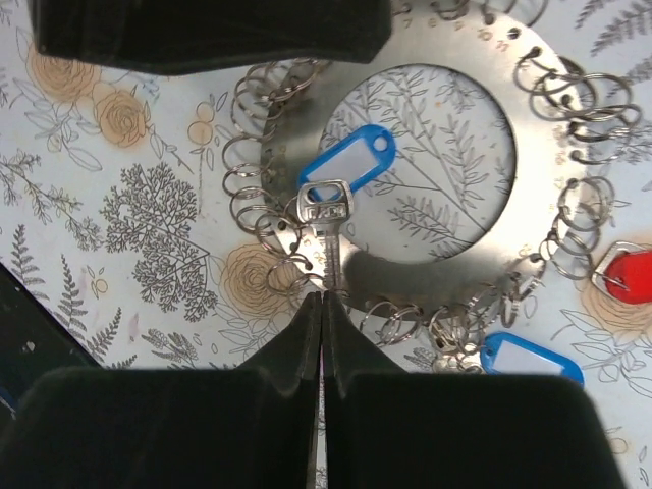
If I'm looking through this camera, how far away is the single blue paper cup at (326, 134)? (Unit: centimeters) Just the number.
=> not in view
Let me know the depth of point (331, 326). (Unit: centimeters) Just the number.
=> 10.5
Where along the depth axis is point (315, 155), counting from the camera? (Unit: centimeters) Just the number.
=> 18.6
blue tag visible? Write 1 for yes and 0 for no.
=> 1
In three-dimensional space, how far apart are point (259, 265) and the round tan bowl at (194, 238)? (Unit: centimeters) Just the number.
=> no round tan bowl visible
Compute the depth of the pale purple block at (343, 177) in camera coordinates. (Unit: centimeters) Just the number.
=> not in the image
At which pixel can you see the table, and how far away, in centimeters?
=> (132, 203), 20.6 cm
